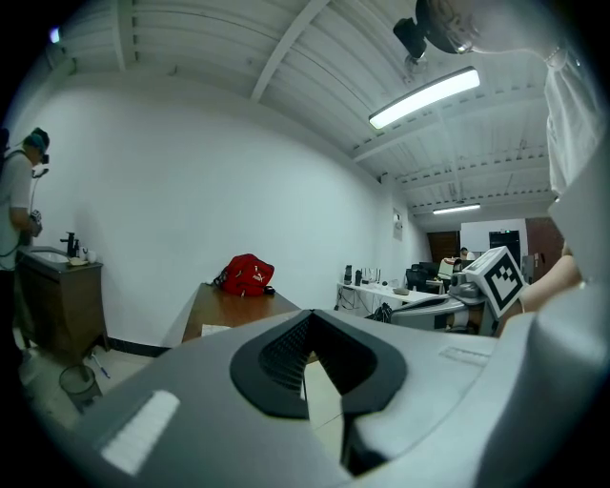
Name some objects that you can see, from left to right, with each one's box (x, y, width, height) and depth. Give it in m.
white paper sheet: [201, 324, 30, 12], 0.384 m
red backpack: [214, 254, 60, 42], 0.967 m
white desk: [336, 282, 102, 23], 1.250 m
black office chair: [406, 270, 29, 23], 2.672 m

